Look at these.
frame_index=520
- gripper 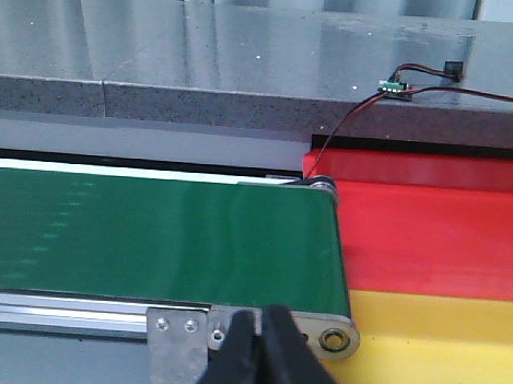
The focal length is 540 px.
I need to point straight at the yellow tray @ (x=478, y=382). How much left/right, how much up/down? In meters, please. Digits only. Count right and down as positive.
(0.13, 0.15)
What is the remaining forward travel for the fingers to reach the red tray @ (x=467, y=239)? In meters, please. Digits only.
0.36
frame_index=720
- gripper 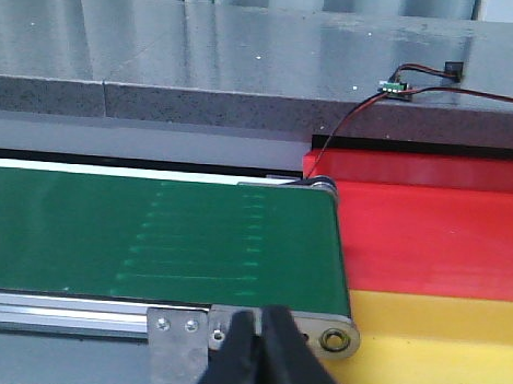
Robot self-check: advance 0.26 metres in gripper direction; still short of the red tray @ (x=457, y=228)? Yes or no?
Yes.
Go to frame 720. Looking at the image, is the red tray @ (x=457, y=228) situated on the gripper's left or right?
right
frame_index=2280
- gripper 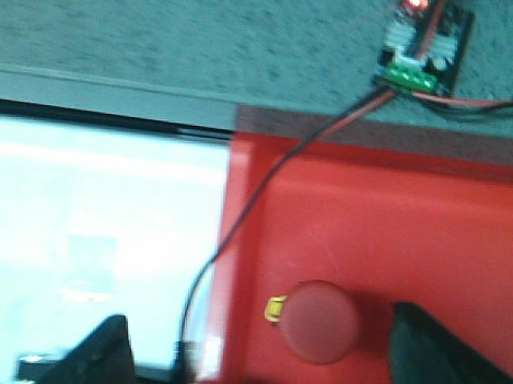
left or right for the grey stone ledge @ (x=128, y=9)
left
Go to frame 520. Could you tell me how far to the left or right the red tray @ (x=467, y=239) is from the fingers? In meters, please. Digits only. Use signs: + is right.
0.19
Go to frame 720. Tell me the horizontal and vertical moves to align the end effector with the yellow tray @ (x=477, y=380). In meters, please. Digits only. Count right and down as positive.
(0.14, 0.15)
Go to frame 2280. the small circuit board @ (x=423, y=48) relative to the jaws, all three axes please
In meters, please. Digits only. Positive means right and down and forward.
(0.07, -0.05, 0.15)
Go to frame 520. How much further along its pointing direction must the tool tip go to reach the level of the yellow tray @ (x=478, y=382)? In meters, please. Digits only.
0.18
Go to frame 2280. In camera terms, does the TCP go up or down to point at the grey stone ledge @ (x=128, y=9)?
up
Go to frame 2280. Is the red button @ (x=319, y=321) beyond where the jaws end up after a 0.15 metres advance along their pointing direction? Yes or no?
No.
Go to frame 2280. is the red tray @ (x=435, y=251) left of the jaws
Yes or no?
No.
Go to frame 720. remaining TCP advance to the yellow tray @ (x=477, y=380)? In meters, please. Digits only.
0.18
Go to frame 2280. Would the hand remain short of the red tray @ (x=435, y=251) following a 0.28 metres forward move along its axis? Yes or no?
No.
